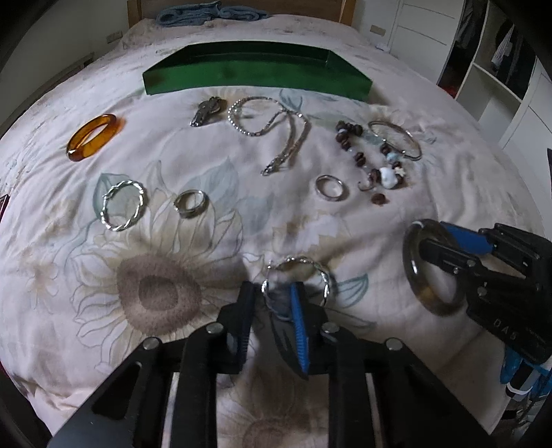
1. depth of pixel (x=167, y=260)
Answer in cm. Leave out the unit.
10.2
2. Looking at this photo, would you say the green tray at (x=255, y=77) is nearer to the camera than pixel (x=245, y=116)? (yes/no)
No.
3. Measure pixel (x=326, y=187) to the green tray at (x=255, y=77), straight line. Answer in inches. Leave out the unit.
7.1
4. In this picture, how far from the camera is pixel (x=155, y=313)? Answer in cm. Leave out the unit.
8.8
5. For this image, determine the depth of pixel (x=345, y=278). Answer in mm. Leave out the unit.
108
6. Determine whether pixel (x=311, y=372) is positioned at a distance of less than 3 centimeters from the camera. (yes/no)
No.
